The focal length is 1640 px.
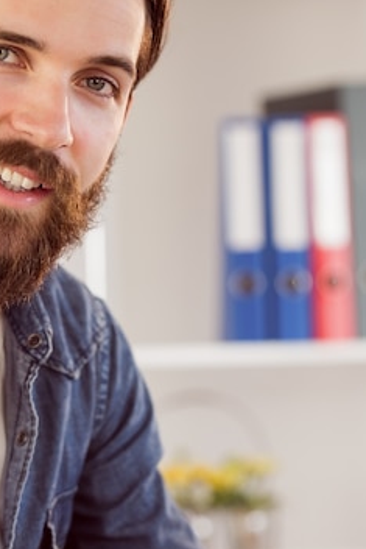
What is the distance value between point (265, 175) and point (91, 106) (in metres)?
1.32

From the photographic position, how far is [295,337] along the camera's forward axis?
2.94 meters

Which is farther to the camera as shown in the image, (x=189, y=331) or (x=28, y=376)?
(x=189, y=331)

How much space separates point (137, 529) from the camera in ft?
5.60

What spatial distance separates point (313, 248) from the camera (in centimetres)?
291

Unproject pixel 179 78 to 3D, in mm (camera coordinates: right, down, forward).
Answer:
(-6, -378, 3189)

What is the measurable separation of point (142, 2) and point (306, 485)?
1732 mm

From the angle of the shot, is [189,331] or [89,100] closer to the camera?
[89,100]

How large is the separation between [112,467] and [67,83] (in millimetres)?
422

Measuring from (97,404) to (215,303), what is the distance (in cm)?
145

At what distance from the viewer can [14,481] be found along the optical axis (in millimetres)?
1566

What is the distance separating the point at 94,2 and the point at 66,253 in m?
0.26

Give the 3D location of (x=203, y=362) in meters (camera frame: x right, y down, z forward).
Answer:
(0.04, 0.15, 2.88)

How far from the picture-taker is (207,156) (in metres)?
3.19

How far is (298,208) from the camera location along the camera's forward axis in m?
2.89

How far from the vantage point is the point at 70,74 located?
1.55 meters

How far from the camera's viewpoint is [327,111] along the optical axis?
2983 mm

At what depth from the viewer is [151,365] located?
114 inches

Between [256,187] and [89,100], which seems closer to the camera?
[89,100]

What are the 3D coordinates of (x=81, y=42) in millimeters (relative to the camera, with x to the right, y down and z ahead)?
(-95, -216, 1543)

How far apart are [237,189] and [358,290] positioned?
30cm
